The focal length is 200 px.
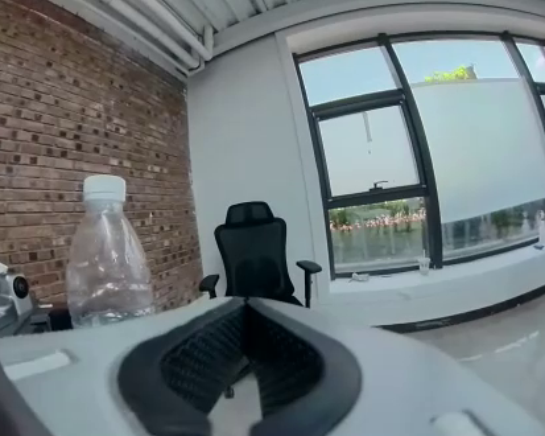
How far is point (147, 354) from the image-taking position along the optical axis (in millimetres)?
60

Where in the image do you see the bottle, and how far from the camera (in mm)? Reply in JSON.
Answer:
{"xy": [106, 258], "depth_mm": 95}

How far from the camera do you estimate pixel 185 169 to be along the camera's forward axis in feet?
5.465

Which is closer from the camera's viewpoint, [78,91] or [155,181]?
[78,91]

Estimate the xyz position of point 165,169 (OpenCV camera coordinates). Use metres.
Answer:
(-0.861, -0.384, 1.431)

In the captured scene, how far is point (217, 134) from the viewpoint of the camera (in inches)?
64.84

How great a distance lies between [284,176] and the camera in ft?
4.977

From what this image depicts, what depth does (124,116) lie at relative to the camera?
104.8 cm

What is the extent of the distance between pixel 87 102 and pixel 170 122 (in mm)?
768

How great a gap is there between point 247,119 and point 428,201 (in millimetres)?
1677

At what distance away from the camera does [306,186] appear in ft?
4.858

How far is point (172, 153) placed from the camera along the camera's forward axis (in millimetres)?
1509

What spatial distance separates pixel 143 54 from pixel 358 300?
2.633 metres

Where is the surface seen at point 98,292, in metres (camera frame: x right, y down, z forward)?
(-0.099, 0.046, 0.087)

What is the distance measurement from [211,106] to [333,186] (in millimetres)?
1352

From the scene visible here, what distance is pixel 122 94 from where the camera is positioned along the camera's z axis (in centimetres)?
100.7

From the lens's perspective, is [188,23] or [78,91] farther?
[188,23]

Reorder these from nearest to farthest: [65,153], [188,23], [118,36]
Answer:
[65,153], [118,36], [188,23]
